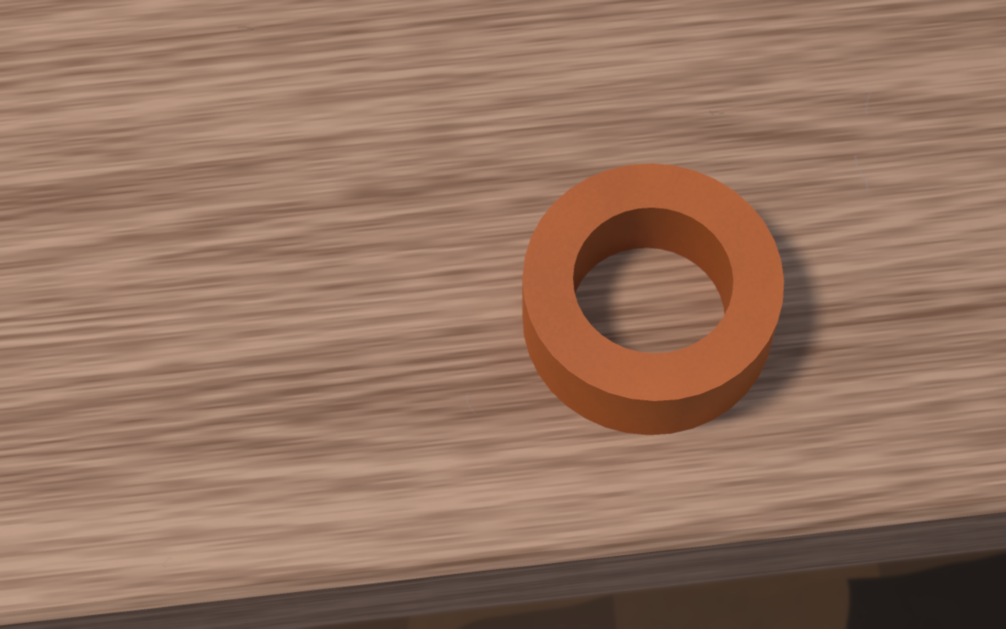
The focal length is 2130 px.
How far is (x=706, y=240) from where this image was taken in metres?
0.435

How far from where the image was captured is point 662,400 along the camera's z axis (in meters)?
0.415

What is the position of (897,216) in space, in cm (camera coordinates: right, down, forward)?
(8.4, -2.1, 45.2)

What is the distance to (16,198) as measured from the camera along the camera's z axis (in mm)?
455

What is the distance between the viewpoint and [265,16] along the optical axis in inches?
18.62

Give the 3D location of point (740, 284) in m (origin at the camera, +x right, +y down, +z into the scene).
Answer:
(0.047, -0.006, 0.425)

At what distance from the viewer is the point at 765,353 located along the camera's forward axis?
1.397ft

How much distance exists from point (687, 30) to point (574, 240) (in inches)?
2.71

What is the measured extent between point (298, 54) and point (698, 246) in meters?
0.100

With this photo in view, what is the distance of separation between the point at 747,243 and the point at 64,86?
15.4cm

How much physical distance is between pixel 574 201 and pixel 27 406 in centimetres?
11.9

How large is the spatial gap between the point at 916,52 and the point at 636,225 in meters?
0.080

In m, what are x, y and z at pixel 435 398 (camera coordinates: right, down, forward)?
(-0.014, 0.017, 0.436)

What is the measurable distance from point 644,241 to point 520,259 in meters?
0.026

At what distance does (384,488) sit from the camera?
1.405 feet

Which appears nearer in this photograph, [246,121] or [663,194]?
[663,194]

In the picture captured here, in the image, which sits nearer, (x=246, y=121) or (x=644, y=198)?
(x=644, y=198)

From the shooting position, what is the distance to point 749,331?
0.421 metres

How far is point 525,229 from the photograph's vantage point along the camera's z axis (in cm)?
45.1

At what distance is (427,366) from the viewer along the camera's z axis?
439 mm
